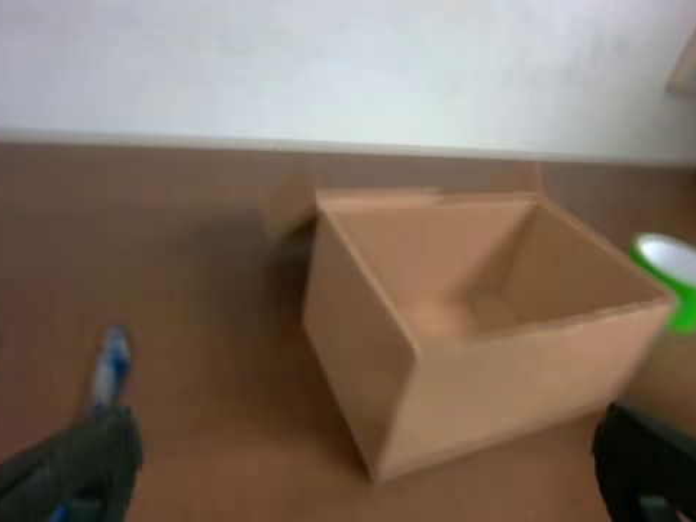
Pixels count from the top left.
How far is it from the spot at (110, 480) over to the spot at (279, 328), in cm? 26 centimeters.
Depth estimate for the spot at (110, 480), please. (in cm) 9 centimeters.
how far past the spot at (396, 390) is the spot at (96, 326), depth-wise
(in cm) 9 centimeters.
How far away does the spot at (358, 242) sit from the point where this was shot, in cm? 33 centimeters.
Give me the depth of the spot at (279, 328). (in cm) 35 centimeters.
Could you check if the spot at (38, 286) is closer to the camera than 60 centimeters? Yes.
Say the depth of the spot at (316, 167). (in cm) 59 centimeters.
